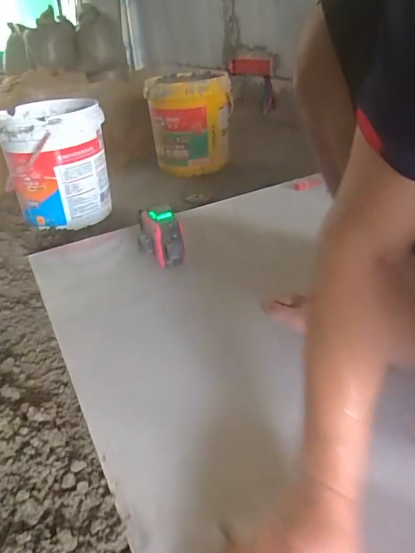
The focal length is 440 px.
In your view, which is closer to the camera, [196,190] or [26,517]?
[26,517]

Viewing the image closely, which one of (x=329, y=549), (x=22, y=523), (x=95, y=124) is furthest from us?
(x=95, y=124)

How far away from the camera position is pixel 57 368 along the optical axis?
67.6 cm

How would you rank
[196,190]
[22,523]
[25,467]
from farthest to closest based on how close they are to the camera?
[196,190], [25,467], [22,523]

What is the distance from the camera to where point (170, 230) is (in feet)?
2.820

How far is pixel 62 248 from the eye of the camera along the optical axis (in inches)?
40.95

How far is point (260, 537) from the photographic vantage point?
444mm

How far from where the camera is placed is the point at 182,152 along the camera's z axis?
1726mm

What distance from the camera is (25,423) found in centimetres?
56.2

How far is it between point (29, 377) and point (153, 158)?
1445 mm

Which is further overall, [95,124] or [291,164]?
[291,164]

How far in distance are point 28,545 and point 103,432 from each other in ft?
0.502

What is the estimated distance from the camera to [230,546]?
17.39 inches

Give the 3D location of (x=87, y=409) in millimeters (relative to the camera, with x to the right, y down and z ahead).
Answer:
(-160, 175, 588)

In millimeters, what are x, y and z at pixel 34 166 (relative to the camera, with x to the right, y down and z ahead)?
(-477, -306, 1158)

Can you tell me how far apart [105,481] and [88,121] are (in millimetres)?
978

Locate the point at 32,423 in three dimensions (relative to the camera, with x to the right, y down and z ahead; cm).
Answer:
(-22.2, 18.4, 55.7)

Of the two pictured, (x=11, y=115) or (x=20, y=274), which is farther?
(x=11, y=115)

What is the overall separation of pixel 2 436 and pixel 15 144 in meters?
0.885

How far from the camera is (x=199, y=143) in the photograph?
1678mm

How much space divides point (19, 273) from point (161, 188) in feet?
2.636

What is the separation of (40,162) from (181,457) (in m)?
0.910

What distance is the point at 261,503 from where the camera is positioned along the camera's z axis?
1.536ft
